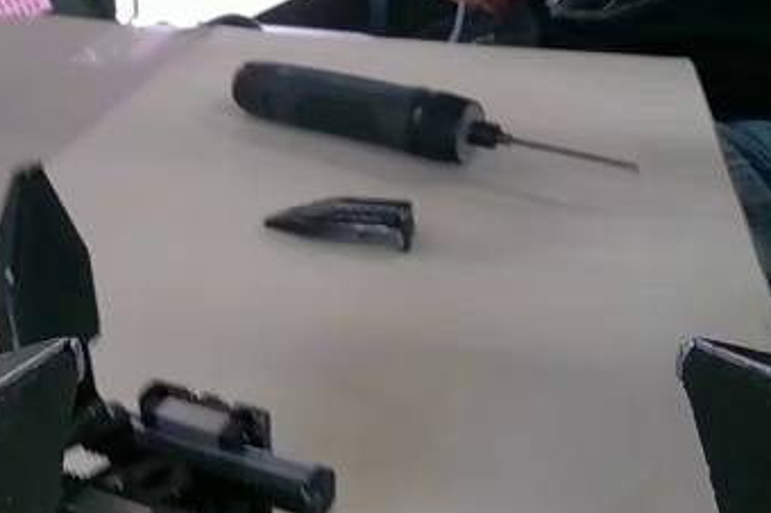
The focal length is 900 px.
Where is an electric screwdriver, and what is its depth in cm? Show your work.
Pixel: (427, 123)
Opposite edges: (426, 158), (442, 94)
Size in pixels = sqrt((442 - 426)**2 + (158 - 94)**2) = 66 px
Physical size ~ 3.7 cm
Depth = focal length * physical size / size in pixels = 900 * 3.7 / 66 = 50.5 cm
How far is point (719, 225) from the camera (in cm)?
46.5
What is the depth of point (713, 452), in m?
0.097
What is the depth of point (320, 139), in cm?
55.4
